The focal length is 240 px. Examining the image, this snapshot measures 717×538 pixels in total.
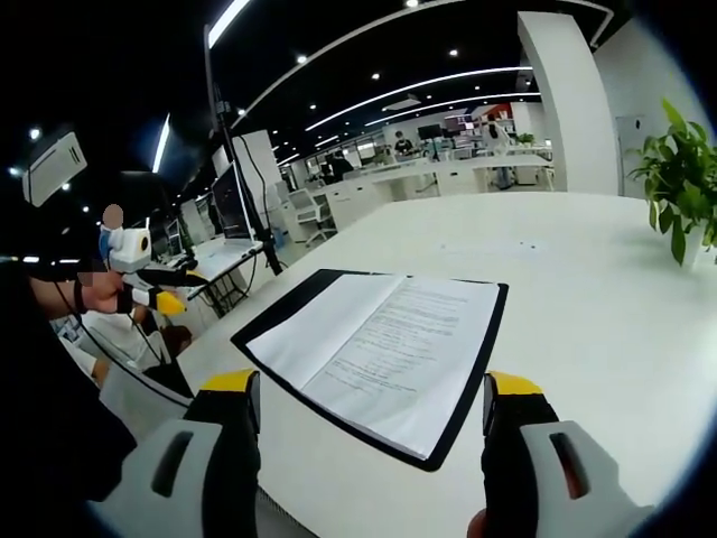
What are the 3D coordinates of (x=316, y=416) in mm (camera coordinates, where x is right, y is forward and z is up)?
(-63, 249, -175)

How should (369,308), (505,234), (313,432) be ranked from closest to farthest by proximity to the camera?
1. (313,432)
2. (369,308)
3. (505,234)

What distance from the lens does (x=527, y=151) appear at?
347.8cm

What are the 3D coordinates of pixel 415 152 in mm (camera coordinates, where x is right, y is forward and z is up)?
(1148, 5147, 2940)

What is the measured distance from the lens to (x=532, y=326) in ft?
0.870

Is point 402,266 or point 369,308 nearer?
point 369,308

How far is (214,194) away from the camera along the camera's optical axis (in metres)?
0.713

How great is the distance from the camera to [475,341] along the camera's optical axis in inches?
10.95

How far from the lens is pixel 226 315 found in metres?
0.577

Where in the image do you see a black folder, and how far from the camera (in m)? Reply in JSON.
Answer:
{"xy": [295, 297], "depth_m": 0.556}

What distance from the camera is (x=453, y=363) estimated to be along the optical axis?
25.7 cm

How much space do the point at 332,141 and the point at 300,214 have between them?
10.218 feet

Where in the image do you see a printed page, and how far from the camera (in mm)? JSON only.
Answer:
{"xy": [415, 342], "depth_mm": 311}

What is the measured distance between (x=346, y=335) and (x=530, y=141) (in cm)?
570.5

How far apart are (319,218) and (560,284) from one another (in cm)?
322.5

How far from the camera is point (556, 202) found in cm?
64.3

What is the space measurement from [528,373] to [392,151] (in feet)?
19.421

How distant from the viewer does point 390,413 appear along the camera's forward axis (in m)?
0.218

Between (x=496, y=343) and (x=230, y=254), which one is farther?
(x=230, y=254)
